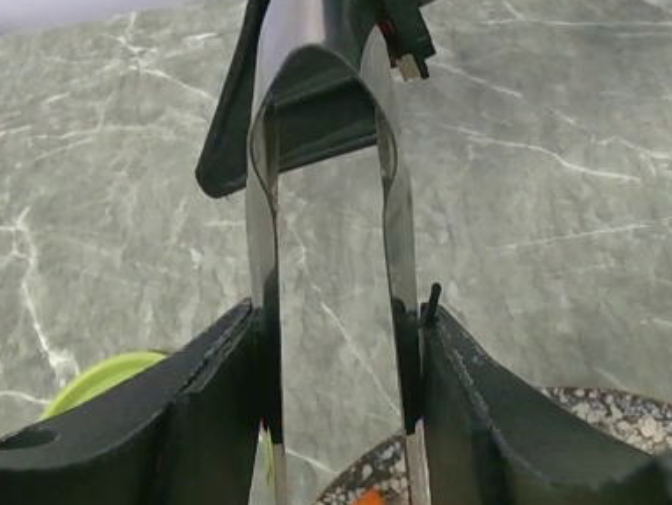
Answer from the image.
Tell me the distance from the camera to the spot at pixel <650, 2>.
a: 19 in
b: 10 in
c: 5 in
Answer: a
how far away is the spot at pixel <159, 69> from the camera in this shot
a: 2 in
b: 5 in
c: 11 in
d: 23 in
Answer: d
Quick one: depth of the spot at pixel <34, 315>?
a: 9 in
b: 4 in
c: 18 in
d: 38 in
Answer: c
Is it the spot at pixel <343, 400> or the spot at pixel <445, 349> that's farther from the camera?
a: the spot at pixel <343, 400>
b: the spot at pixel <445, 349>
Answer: a
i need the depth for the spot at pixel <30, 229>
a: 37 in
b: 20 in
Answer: b
